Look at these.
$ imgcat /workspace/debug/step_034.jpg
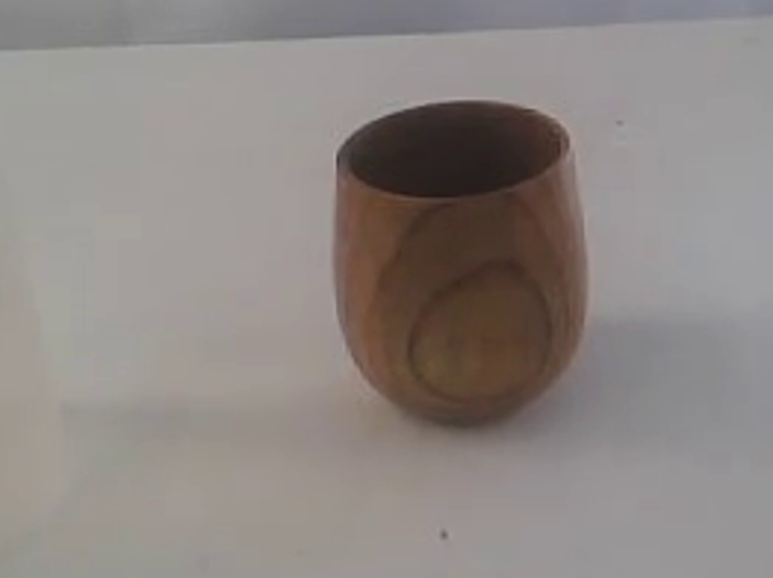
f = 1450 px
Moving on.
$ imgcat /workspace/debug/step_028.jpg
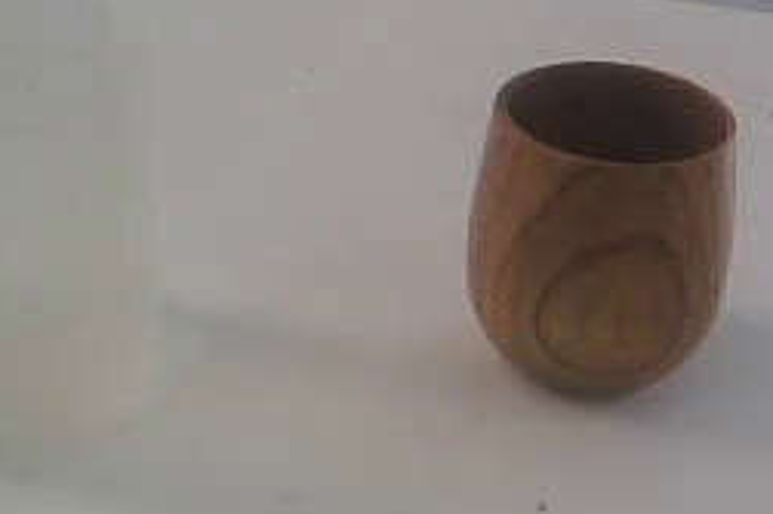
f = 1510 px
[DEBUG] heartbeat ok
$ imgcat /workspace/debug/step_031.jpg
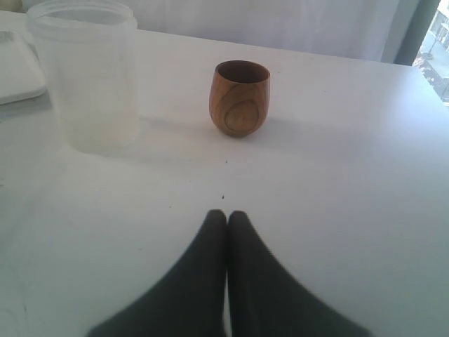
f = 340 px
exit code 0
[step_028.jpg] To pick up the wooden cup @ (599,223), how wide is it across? Something like 0.071 m.
